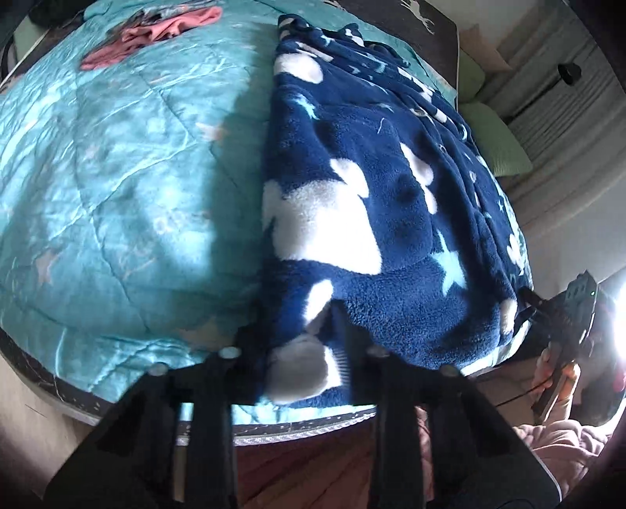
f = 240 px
From the lens, point (x=262, y=143) is about 17.5 centimeters away.
From the lens, point (x=273, y=169) is about 12.6 centimeters away.
From the lens, point (x=289, y=291) is about 10.0 centimeters away.
From the lens, point (x=446, y=379) is about 6.1 centimeters away.
From the lens, point (x=411, y=312) is about 13.8 centimeters away.
From the lens, point (x=254, y=413) is about 11.3 centimeters away.
